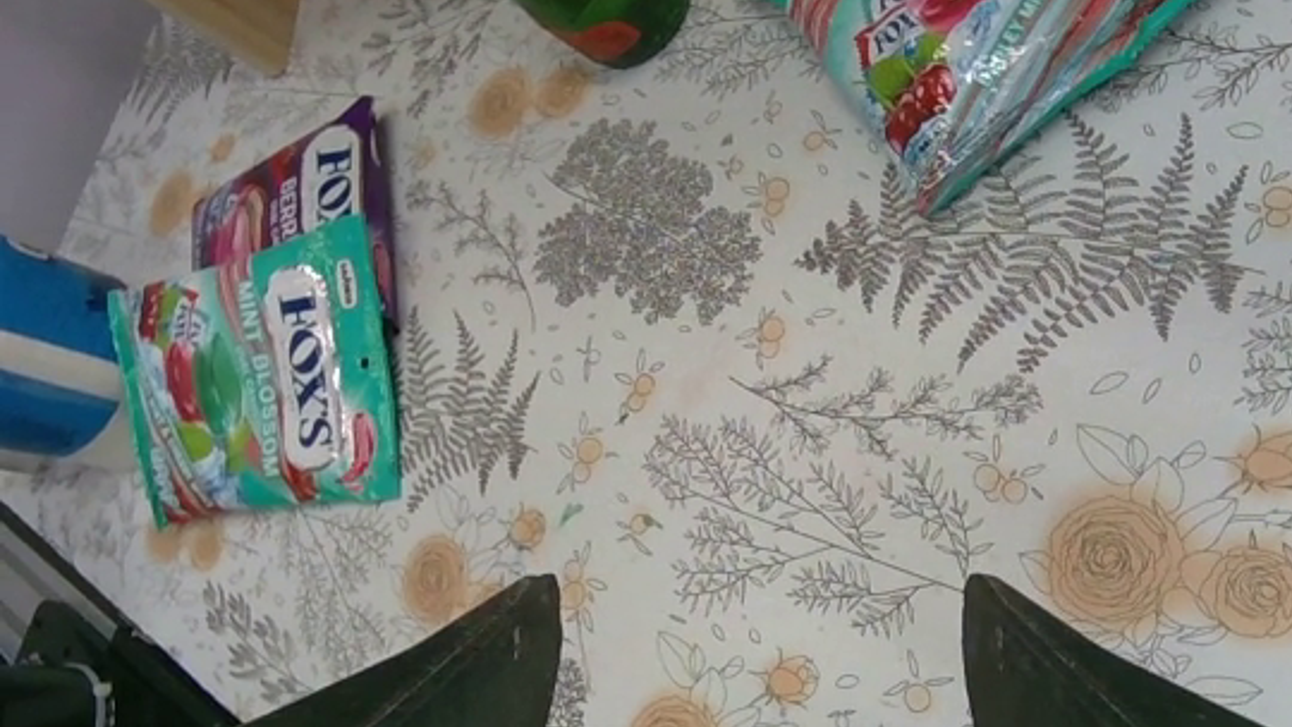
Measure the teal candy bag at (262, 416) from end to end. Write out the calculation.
True size ~ 12.2 cm
Opposite edges: (236, 262), (278, 505)
Apparent size = sqrt((278 - 236)**2 + (505 - 262)**2) = 247 px
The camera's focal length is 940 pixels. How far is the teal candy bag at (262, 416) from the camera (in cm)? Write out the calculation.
Depth = focal length * true size / apparent size = 940 * 12.2 / 247 = 46.4 cm
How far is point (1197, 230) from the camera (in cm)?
30.1
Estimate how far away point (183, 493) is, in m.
0.49
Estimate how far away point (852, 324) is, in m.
0.35
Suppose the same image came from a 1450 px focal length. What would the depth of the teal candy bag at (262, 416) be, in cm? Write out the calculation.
Depth = focal length * true size / apparent size = 1450 * 12.2 / 247 = 71.6 cm
